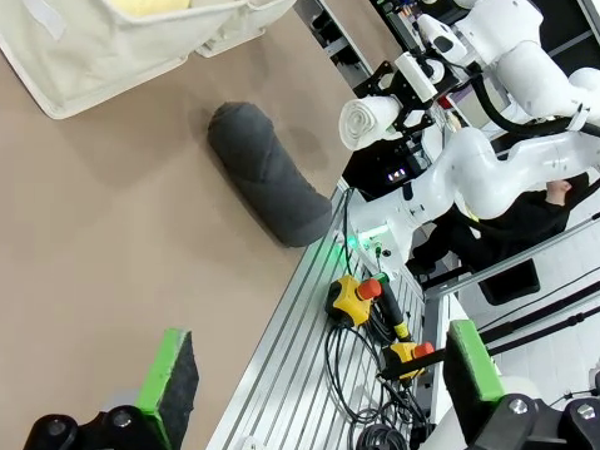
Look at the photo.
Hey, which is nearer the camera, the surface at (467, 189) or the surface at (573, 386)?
The surface at (467, 189).

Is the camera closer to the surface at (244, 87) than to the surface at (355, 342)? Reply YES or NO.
YES.

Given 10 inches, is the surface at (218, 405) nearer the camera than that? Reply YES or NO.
NO.

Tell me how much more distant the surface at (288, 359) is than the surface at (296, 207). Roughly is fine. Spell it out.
Seven inches.

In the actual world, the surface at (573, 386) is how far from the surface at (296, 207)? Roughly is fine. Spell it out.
Ninety-six inches.

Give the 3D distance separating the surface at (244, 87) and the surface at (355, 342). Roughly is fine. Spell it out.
Twenty-two inches.

